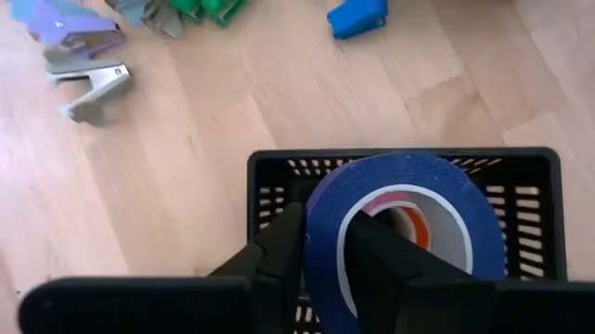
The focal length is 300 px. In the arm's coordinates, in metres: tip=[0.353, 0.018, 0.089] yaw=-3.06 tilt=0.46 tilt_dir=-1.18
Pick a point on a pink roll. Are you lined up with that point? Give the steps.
Pink roll: pixel (381, 206)
Spot straight below the gripper: (325, 218)
Offset right in the image ~ 0.018 m
Offset up in the image ~ 0.006 m
Image right, in the arm's axes = (cos(yaw), sin(yaw)) = (cos(-3.06), sin(-3.06)) = (-0.997, -0.082)
Image up, in the arm's axes = (-sin(yaw), cos(yaw)) = (0.082, -0.997)
Move = offset right * image right + offset up * image up = 0.018 * (-0.997, -0.082) + 0.006 * (0.082, -0.997) = (-0.017, -0.007) m
Target = tip + move = (0.353, 0.018) + (-0.017, -0.007) = (0.336, 0.011) m
Distance to move = sqrt((-0.017)**2 + (-0.007)**2) = 0.018 m
Lined up (within 0.02 m)? 0.018 < 0.02, so yes
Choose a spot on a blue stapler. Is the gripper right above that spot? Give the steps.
Blue stapler: pixel (358, 19)
Spot straight below the gripper: (325, 218)
Offset right in the image ~ 0.017 m
Offset up in the image ~ 0.122 m
Image right, in the arm's axes = (cos(yaw), sin(yaw)) = (cos(-3.06), sin(-3.06)) = (-0.997, -0.082)
Image up, in the arm's axes = (-sin(yaw), cos(yaw)) = (0.082, -0.997)
Move = offset right * image right + offset up * image up = 0.017 * (-0.997, -0.082) + 0.122 * (0.082, -0.997) = (-0.007, -0.123) m
Target = tip + move = (0.353, 0.018) + (-0.007, -0.123) = (0.346, -0.105) m
Distance to move = sqrt((-0.007)**2 + (-0.123)**2) = 0.123 m
Lined up (within 0.02 m)? 0.123 >= 0.02, so no
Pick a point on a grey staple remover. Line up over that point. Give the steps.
Grey staple remover: pixel (93, 93)
Spot straight below the gripper: (325, 218)
Offset right in the image ~ -0.170 m
Offset up in the image ~ 0.078 m
Image right, in the arm's axes = (cos(yaw), sin(yaw)) = (cos(-3.06), sin(-3.06)) = (-0.997, -0.082)
Image up, in the arm's axes = (-sin(yaw), cos(yaw)) = (0.082, -0.997)
Move = offset right * image right + offset up * image up = -0.170 * (-0.997, -0.082) + 0.078 * (0.082, -0.997) = (0.176, -0.064) m
Target = tip + move = (0.353, 0.018) + (0.176, -0.064) = (0.529, -0.046) m
Distance to move = sqrt(0.176**2 + (-0.064)**2) = 0.187 m
Lined up to begin with (within 0.02 m)? 0.187 >= 0.02, so no
